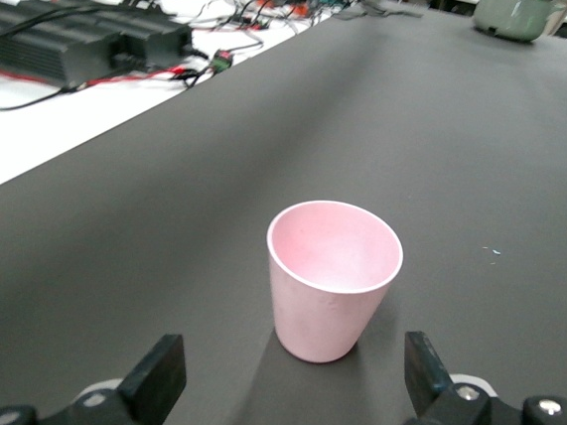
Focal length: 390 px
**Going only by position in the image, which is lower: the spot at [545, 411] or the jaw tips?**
The spot at [545, 411]

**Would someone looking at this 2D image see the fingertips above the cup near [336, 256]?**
No

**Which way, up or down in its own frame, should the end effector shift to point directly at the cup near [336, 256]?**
Up

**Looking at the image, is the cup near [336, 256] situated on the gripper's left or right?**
Right

